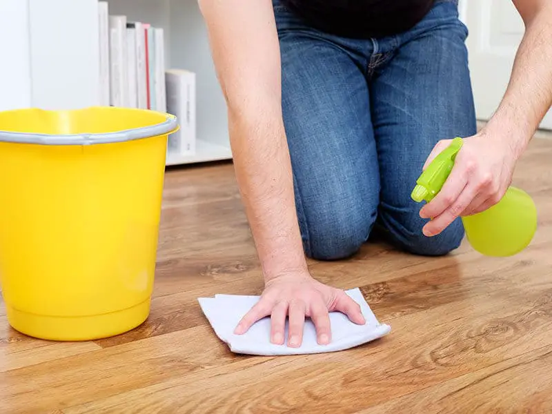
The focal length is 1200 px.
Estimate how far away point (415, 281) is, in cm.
193.1
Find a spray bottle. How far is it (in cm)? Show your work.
Pixel: (490, 221)
Edge pixels: (426, 169), (529, 242)
Size in pixels = √((529 - 426)² + (242 - 169)²) = 126 px
True size ≈ 19.0 cm
Distance from the camera = focal length × true size / size in pixels = 1200 × 19.0 / 126 = 181.0 cm
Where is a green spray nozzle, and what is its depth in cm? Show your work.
Pixel: (436, 173)
Edge pixels: (416, 201), (461, 138)
Size in pixels = √((461 - 416)² + (201 - 138)²) = 77 px
True size ≈ 10.2 cm
Distance from the camera = focal length × true size / size in pixels = 1200 × 10.2 / 77 = 159.0 cm
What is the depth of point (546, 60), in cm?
177.9
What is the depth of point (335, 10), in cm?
209.7
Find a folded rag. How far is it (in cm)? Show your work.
Pixel: (261, 329)
Edge pixels: (209, 322), (387, 333)
Size in pixels = √((387 - 209)² + (333 - 322)²) = 178 px
True size ≈ 24.7 cm
Distance from the camera = focal length × true size / size in pixels = 1200 × 24.7 / 178 = 166.5 cm
